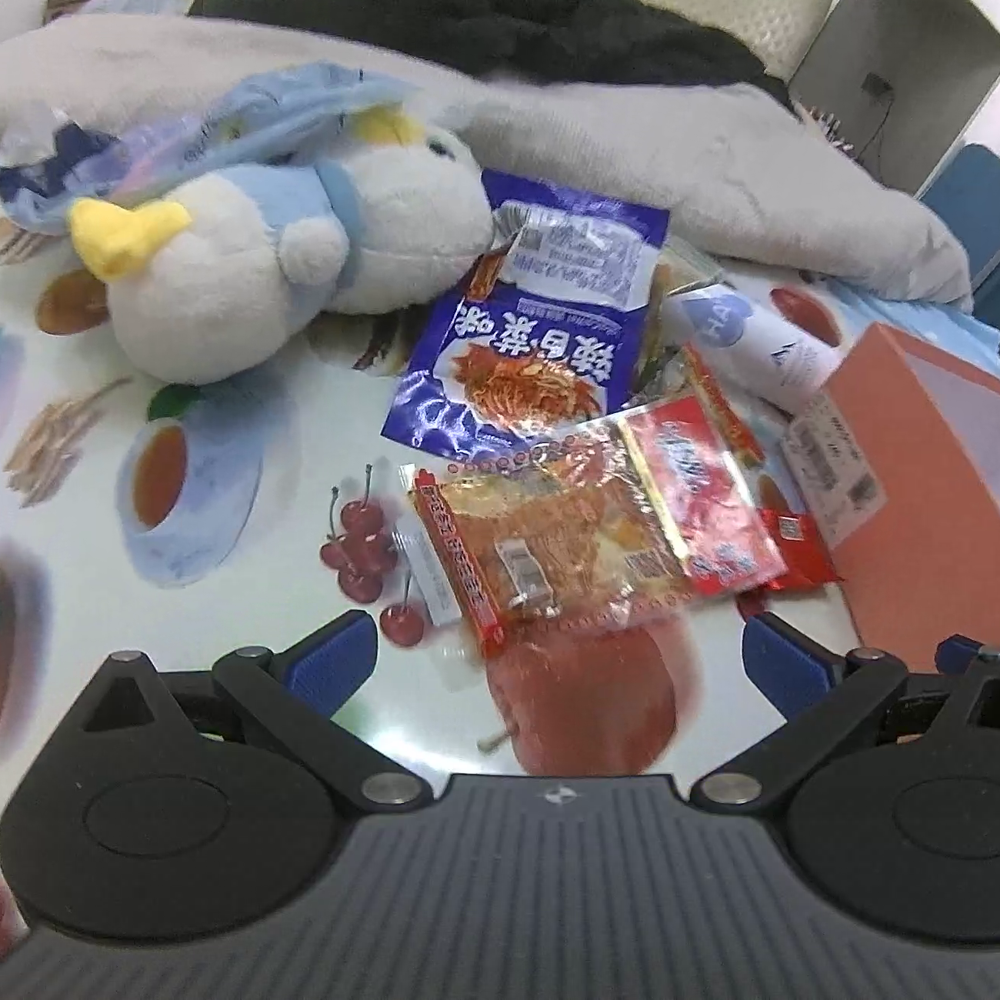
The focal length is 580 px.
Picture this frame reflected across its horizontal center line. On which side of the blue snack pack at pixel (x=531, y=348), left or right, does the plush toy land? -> left
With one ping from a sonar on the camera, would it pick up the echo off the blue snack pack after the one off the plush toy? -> yes
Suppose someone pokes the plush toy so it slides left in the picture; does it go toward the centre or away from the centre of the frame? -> away from the centre
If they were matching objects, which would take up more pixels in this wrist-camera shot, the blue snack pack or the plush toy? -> the plush toy
